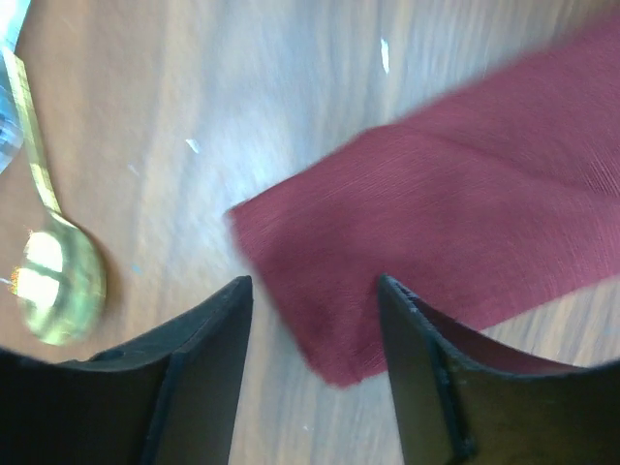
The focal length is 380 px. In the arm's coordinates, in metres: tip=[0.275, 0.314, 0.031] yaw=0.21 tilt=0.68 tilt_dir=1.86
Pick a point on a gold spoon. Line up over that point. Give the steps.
Gold spoon: pixel (59, 281)
Going straight down, the gripper lands at: (317, 270)
Gap right in the image ≈ -0.113 m
Gap up in the image ≈ -0.004 m
Image right, in the arm's axes = (cos(yaw), sin(yaw)) = (cos(0.21), sin(0.21)) = (0.978, 0.208)
Image up, in the arm's axes = (-sin(yaw), cos(yaw)) = (-0.208, 0.978)
Move = gap right · image right + gap up · image up = -0.113 · (0.978, 0.208) + (-0.004) · (-0.208, 0.978) = (-0.110, -0.027) m
Goal = tip + move = (0.275, 0.314) + (-0.110, -0.027) = (0.165, 0.287) m
Distance to move = √((-0.110)² + (-0.027)²) = 0.113 m
Lined up before moving (within 0.02 m)? 0.113 ≥ 0.02, so no
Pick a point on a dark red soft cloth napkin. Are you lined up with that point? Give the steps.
Dark red soft cloth napkin: pixel (480, 199)
Going straight down, the gripper lands at: (317, 270)
Gap right in the image ≈ 0.065 m
Gap up in the image ≈ 0.033 m
Image right, in the arm's axes = (cos(yaw), sin(yaw)) = (cos(0.21), sin(0.21)) = (0.978, 0.208)
Image up, in the arm's axes = (-sin(yaw), cos(yaw)) = (-0.208, 0.978)
Move = gap right · image right + gap up · image up = 0.065 · (0.978, 0.208) + 0.033 · (-0.208, 0.978) = (0.057, 0.046) m
Goal = tip + move = (0.275, 0.314) + (0.057, 0.046) = (0.332, 0.360) m
Distance to move = √(0.057² + 0.046²) = 0.073 m
Lined up (within 0.02 m)? 0.073 ≥ 0.02, so no
